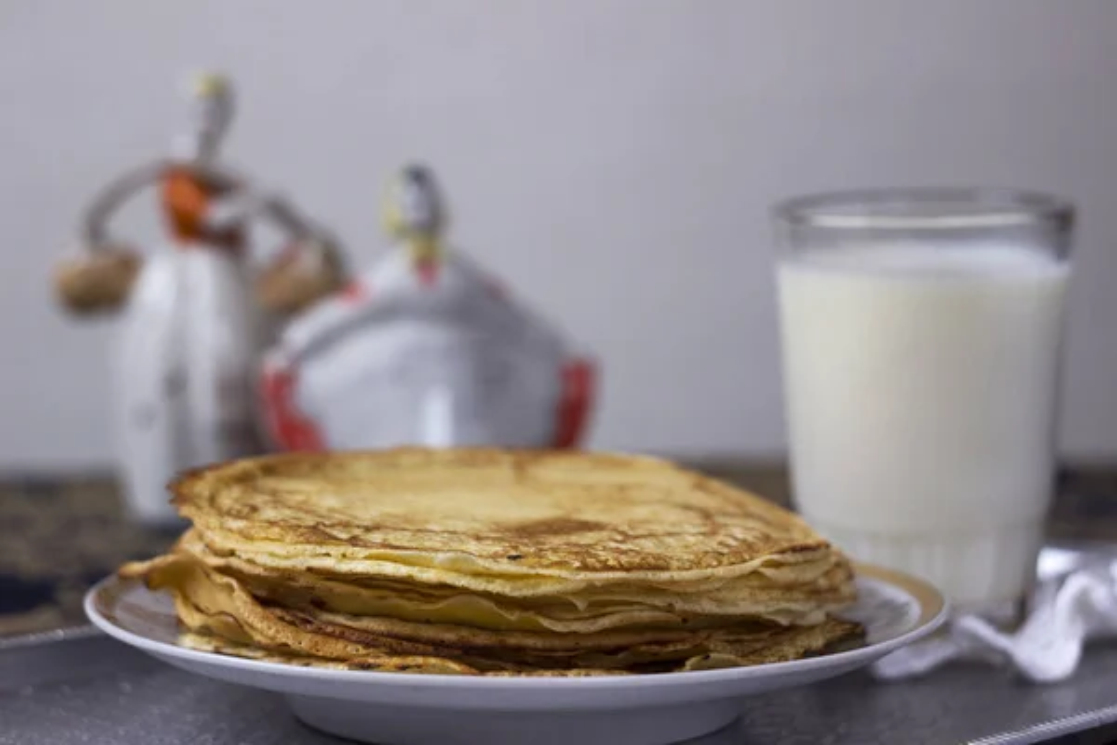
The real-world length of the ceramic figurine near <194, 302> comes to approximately 16.4 centimeters.
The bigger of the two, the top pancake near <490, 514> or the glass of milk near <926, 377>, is the top pancake.
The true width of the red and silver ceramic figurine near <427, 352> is 11.4 centimeters.
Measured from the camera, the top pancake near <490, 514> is 58.0 centimeters away.
